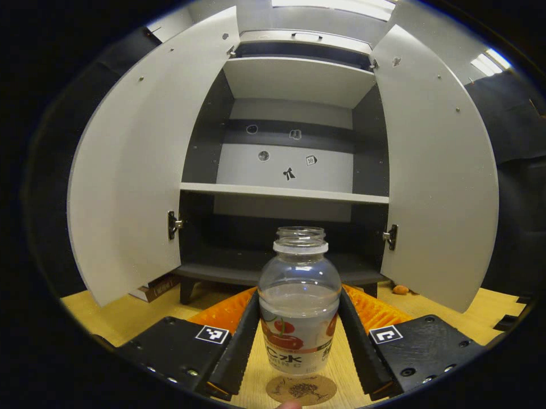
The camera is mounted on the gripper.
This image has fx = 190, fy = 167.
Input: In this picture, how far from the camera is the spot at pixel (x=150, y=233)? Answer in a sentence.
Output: Its depth is about 23.9cm.
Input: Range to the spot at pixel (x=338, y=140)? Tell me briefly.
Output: 58.5cm or so.
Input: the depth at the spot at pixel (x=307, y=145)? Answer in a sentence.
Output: It's about 58.8cm away.
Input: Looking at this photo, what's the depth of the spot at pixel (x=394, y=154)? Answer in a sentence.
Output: I'd estimate 31.8cm.
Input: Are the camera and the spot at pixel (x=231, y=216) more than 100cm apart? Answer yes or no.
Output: no
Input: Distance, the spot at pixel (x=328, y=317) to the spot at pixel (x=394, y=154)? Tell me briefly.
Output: Looks like 38.2cm.
